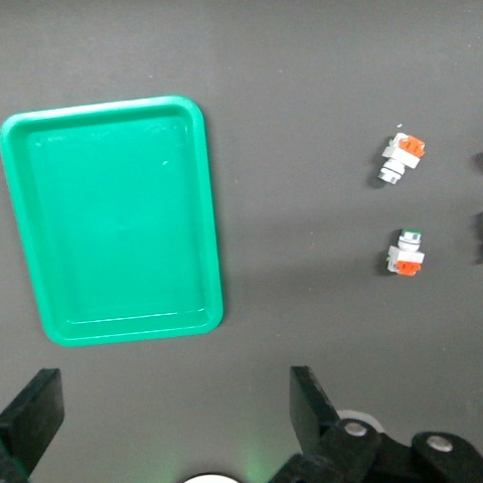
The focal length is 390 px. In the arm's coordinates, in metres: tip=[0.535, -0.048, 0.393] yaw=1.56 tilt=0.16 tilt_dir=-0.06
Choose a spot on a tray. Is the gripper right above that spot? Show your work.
Tray: at (114, 211)
Going straight down, the gripper lands at: (196, 223)
Gap right in the picture ≈ -0.116 m
Gap up in the picture ≈ 0.017 m
Picture right, in the arm's axes = (cos(yaw), sin(yaw)) = (cos(1.56), sin(1.56)) = (0.011, 1.000)
Picture up, in the arm's axes = (-sin(yaw), cos(yaw)) = (-1.000, 0.011)
Move = gap right × picture right + gap up × picture up = -0.116 × (0.011, 1.000) + 0.017 × (-1.000, 0.011) = (-0.018, -0.116) m
Target = tip + move = (0.535, -0.048) + (-0.018, -0.116) = (0.517, -0.164) m
Length of the move = √((-0.018)² + (-0.116)²) = 0.117 m
Lined up (within 0.02 m)? 0.117 ≥ 0.02, so no
